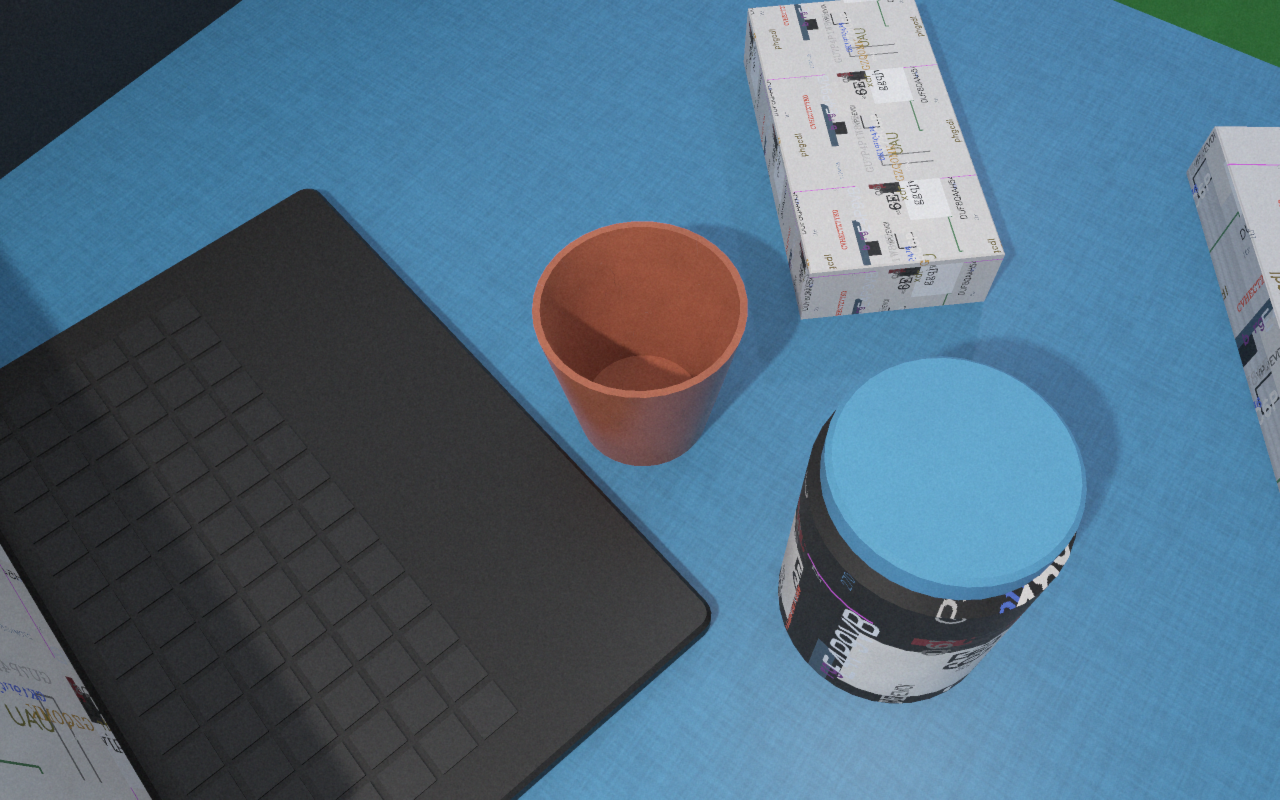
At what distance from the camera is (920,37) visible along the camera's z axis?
1.789 ft

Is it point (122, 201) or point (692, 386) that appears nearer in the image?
point (692, 386)

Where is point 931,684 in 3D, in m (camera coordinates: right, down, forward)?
(0.107, 0.104, 0.383)

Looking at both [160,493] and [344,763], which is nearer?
[344,763]

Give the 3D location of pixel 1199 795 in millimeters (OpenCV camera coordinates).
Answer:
(209, 148, 390)

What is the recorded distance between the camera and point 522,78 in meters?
0.590

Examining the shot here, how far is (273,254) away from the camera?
20.27 inches

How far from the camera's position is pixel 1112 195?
1.764 feet

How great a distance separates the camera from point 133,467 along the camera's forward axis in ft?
1.494

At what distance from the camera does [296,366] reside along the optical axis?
481 millimetres

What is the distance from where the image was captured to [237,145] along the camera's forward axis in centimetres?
56.9

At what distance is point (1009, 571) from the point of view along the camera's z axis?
303 mm

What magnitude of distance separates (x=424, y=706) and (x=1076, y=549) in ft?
0.904

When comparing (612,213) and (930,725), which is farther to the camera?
(612,213)

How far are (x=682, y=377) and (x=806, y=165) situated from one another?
0.395ft

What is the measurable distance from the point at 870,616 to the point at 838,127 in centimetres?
27.2

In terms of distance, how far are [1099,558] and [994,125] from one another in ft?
0.817
